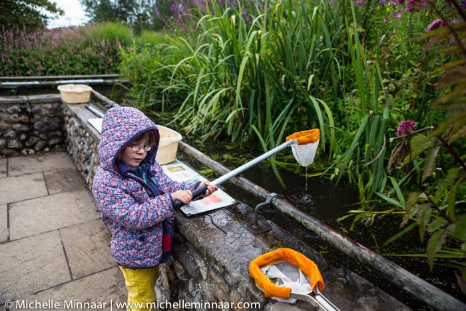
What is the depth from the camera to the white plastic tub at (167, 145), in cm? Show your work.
Edge pixels: (163, 126), (162, 165)
True size across the line of sight ≈ 27.6 cm
Apparent size = sqrt((163 - 162)^2 + (165 - 126)^2) = 39 px
Focal length ≈ 330 px
Distance from the camera = focal length * true size / apparent size = 330 * 27.6 / 39 = 233.5 cm
